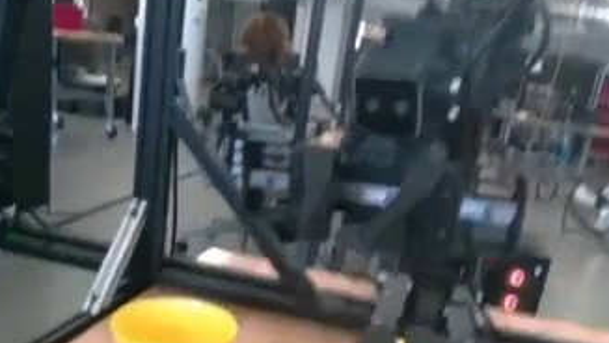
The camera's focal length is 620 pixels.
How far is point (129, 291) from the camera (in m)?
0.823
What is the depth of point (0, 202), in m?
0.902
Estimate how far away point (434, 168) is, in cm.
37.4
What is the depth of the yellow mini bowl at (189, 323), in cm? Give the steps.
True size ≈ 13.2 cm
Edge pixels: (110, 321), (236, 332)
Apparent size = sqrt((236 - 110)^2 + (332 - 321)^2) = 126 px
Distance from the camera = focal length * true size / apparent size = 620 * 13.2 / 126 = 65.0 cm
